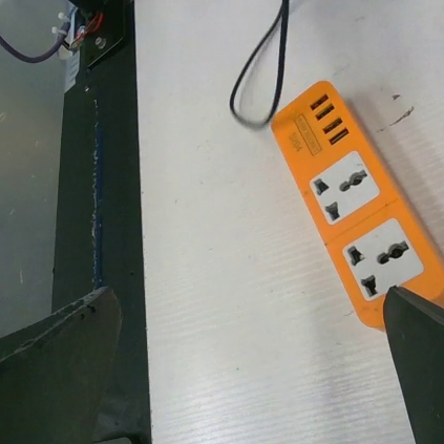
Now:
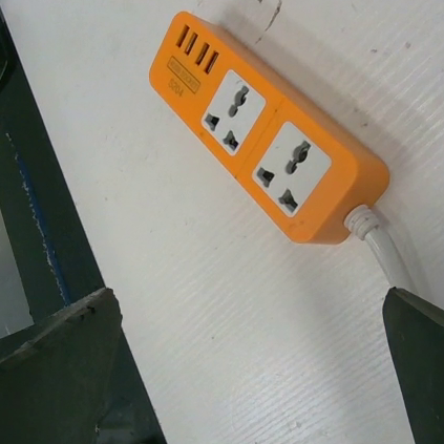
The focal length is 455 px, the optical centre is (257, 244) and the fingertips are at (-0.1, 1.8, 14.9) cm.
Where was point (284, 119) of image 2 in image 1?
[392, 215]
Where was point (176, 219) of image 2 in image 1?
[241, 250]
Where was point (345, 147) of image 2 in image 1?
[440, 263]
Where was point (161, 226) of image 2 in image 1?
[223, 248]
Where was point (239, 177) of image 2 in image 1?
[329, 246]
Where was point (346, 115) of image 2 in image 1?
[439, 230]
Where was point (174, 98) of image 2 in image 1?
[291, 150]
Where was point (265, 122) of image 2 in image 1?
[372, 209]
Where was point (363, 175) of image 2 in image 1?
out of view
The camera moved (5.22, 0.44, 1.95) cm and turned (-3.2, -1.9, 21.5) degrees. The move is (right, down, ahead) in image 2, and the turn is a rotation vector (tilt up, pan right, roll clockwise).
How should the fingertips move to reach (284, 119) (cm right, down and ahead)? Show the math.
Match in image 1: (392, 215)
Lens distortion: small
With the camera's turn undone = (392, 215) rotated by (3.2, 1.9, -21.5) degrees = (384, 138)
Disparity in x = 384 - 284 = 100 px
Pixels from centre = 384 - 257 = 127 px
Depth = (focal length * move right - pixels from centre * move ahead) / disparity = (455 * 5.22 - 127 * 1.95) / 100 = (2375.1 - 247.65) / 100 = 2127.45 / 100 = 21.3 cm
Right of the camera = (x - centre x) * depth / focal length = (284 - 257) * 21.3 / 455 = 1.3 cm
Down from the camera = (y - centre y) * depth / focal length = (119 - 244) * 21.3 / 455 = -5.9 cm
From the fingertips = (right, down, depth) - fingertips = (1.3, -5.9, 21.3) - (-0.1, 1.8, 14.9) = (1.4, -7.7, 6.4) cm
Would closing now pinch that exact spot? no
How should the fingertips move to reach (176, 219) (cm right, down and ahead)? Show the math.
Match in image 1: (241, 250)
Lens distortion: small
With the camera's turn undone = (241, 250) rotated by (3.2, 1.9, -21.5) degrees = (254, 228)
Disparity in x = 254 - 176 = 78 px
Pixels from centre = 254 - 257 = -3 px
Depth = (focal length * move right - pixels from centre * move ahead) / disparity = (455 * 5.22 - (-3) * 1.95) / 78 = (2375.1 - (-5.85)) / 78 = 2380.95 / 78 = 30.5 cm
Right of the camera = (x - centre x) * depth / focal length = (176 - 257) * 30.5 / 455 = -5.4 cm
Down from the camera = (y - centre y) * depth / focal length = (219 - 244) * 30.5 / 455 = -1.7 cm
From the fingertips = (right, down, depth) - fingertips = (-5.4, -1.7, 30.5) - (-0.1, 1.8, 14.9) = (-5.3, -3.5, 15.6) cm
Would closing now pinch that exact spot? no
